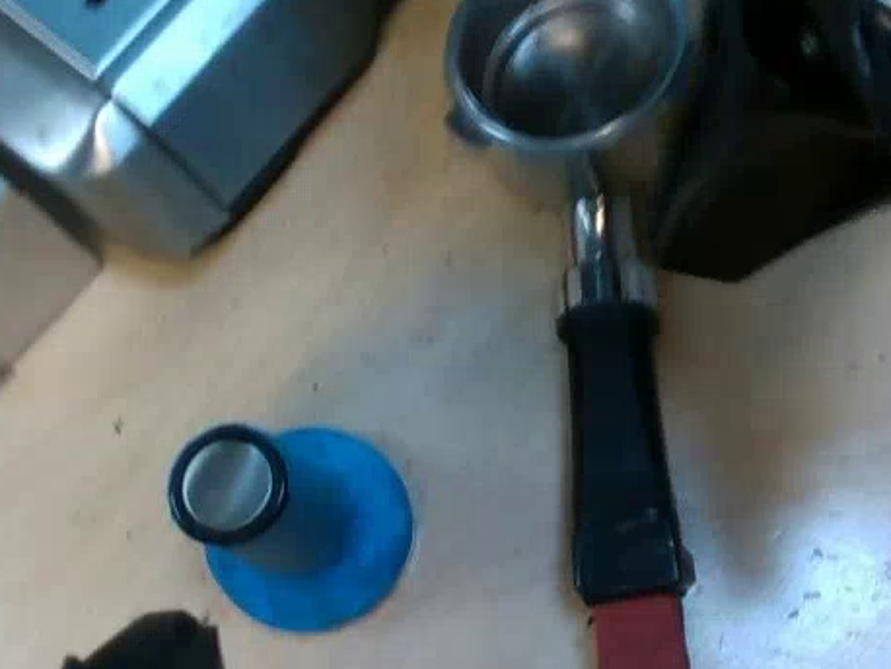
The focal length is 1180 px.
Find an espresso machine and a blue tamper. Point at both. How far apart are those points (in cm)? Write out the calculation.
Espresso machine: pixel (203, 69), depth ≈ 27.2 cm
Blue tamper: pixel (290, 526), depth ≈ 23.8 cm
Offset across the image ≈ 10.6 cm
Depth offset = 27.2 - 23.8 = 3.4 cm
Total distance = √(offset across the image² + depth offset²) = √(10.6² + 3.4²) = 11.1 cm
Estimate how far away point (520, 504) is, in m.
0.296
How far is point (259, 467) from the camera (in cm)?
23.1
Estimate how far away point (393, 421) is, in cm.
30.2
